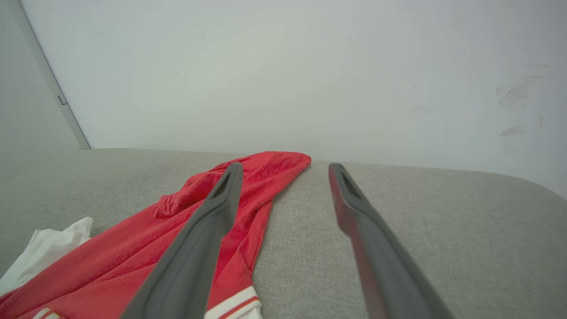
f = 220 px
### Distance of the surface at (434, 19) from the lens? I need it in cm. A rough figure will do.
42 centimetres

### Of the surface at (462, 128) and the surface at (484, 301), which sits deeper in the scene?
The surface at (462, 128)

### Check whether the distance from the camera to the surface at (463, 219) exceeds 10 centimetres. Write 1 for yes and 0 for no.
1

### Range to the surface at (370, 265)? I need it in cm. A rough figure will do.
6 centimetres

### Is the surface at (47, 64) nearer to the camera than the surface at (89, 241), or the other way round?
The surface at (89, 241)

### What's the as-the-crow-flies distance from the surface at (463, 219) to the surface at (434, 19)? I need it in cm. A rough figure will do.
39 centimetres

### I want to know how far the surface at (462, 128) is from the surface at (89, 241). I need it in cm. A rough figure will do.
71 centimetres

